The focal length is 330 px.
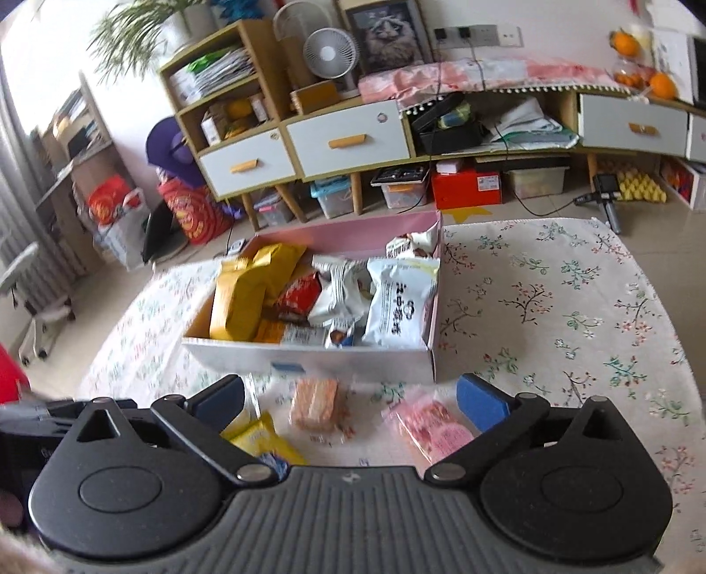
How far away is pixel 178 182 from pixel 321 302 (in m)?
1.243

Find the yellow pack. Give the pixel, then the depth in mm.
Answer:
[260,437], 221 mm

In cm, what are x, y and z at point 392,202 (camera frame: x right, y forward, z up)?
(14.4, 110.1, 34.2)

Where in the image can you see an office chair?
(51,314)

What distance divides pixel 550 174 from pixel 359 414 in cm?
102.8

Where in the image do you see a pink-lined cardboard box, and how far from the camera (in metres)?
(309, 360), 0.259 metres

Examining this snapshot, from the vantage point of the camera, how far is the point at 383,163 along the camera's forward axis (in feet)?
3.182

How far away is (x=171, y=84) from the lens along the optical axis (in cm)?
87.2

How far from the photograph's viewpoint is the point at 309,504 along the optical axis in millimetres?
48

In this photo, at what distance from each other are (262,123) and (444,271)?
1038mm

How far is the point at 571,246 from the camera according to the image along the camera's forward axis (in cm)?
31.1

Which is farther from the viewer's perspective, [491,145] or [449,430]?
[491,145]

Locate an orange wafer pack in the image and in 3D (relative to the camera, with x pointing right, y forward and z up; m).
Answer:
(316,404), at (-0.026, 0.239, -0.079)

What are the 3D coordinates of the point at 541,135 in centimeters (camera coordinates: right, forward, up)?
(56.1, 75.5, 48.5)

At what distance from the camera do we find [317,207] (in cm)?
125.2

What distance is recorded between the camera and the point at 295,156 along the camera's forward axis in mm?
1005

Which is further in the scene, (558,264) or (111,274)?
(111,274)

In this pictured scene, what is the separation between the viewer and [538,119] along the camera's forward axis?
2.523ft

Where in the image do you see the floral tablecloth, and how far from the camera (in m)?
(552, 309), 0.262 m

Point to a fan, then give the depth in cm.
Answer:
(331, 51), 82.4 cm

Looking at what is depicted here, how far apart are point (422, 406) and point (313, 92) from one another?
3.197ft

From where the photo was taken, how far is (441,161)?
0.948 m

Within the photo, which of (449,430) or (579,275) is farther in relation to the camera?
(579,275)
